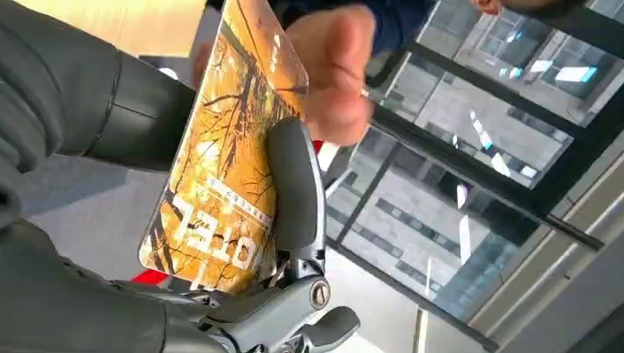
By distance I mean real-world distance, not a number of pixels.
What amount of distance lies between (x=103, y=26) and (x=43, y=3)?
0.08 m

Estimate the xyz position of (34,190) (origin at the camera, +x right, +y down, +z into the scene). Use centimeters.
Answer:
(-110.4, 5.5, 144.7)

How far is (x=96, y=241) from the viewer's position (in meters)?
1.95

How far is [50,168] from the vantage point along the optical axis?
4.769 ft

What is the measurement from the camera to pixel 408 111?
336.5 cm

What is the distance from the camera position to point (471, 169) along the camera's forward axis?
129.17 inches

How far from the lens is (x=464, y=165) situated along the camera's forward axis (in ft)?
10.77

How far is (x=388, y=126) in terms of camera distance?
3.32 m

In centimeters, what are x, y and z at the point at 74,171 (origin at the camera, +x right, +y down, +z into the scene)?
(-101.4, -2.4, 156.8)

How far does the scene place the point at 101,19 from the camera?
0.47 meters

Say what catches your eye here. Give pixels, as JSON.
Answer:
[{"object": "card", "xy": [230, 162]}]

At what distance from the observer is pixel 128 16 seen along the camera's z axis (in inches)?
20.08
